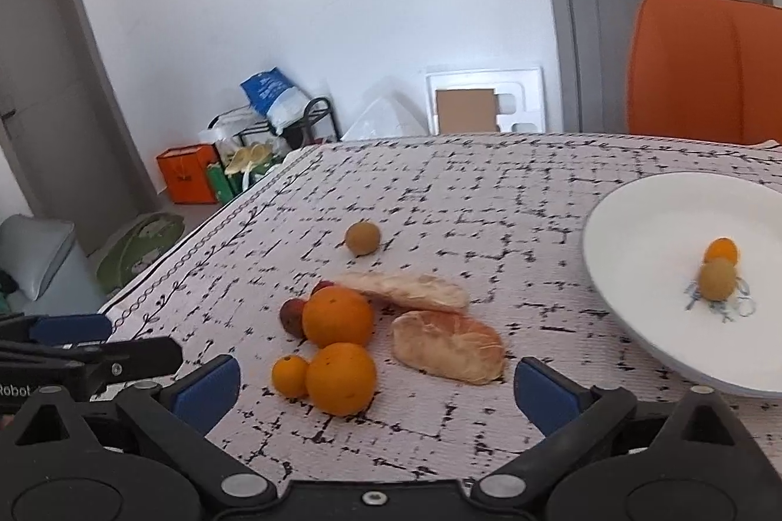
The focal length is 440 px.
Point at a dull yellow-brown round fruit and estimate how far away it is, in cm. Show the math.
Pixel: (363, 238)
Edge pixels: (350, 252), (377, 225)
Size in the image = √((377 - 350)² + (252 - 225)²) = 38 px
Actual size ≈ 2.9 cm
Distance from the camera = focal length · actual size / size in the image = 440 · 2.9 / 38 = 33.6 cm
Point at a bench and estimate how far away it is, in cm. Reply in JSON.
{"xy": [480, 195], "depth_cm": 37.3}
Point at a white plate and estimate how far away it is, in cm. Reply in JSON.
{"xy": [628, 242], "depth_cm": 25.5}
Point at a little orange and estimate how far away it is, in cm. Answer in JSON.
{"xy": [290, 376], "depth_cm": 23.4}
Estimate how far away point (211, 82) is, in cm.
212.5
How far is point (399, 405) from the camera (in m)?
0.222
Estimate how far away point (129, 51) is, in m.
2.192
